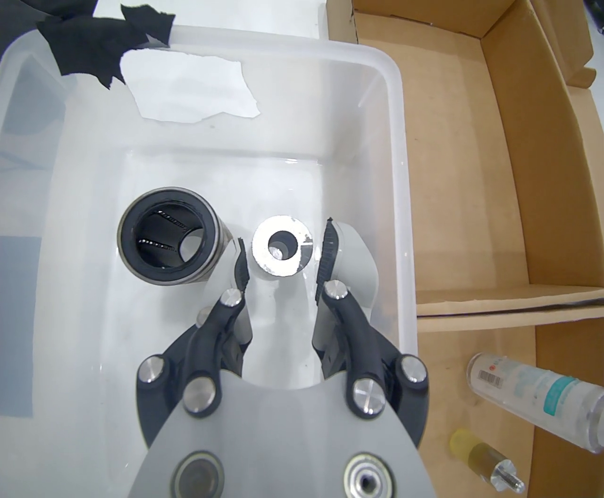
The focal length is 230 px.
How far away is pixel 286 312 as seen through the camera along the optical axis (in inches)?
7.27

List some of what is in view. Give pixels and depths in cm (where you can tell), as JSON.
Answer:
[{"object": "clear plastic bin", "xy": [398, 189]}, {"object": "larger steel bearing", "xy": [170, 236], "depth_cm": 15.4}, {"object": "small silver metal bushing", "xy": [282, 245], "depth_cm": 14.7}]

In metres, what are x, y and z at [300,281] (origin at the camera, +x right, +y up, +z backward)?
(0.003, -0.035, -0.190)

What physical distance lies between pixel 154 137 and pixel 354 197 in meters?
0.160

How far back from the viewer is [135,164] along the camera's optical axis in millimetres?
184

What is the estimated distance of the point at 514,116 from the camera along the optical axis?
228 millimetres

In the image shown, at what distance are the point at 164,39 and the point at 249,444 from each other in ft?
0.524

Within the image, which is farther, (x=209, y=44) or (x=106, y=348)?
(x=106, y=348)

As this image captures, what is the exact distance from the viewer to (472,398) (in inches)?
7.51

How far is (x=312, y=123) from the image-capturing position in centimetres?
16.2

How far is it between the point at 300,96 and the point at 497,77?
27.8cm

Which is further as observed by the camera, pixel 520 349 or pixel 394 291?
pixel 520 349

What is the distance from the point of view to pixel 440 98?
0.233 metres

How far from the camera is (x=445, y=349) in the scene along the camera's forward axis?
0.635 feet

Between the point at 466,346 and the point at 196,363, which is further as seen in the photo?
the point at 466,346

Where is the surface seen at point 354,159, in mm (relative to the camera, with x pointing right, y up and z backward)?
(38, 53, -151)

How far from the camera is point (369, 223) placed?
0.418 ft

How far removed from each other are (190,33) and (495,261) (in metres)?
0.298
